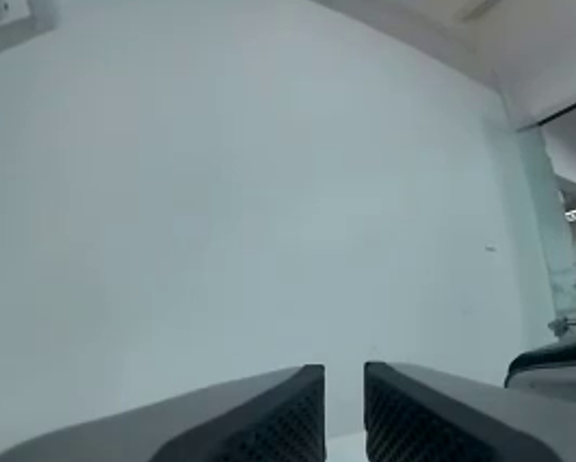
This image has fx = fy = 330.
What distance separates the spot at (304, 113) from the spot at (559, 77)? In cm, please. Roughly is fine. roughly 196 cm
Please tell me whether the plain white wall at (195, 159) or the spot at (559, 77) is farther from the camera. the spot at (559, 77)
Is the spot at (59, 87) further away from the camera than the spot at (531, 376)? yep
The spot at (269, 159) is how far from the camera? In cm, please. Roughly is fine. roughly 100 cm
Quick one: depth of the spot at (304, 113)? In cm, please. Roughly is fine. roughly 110 cm
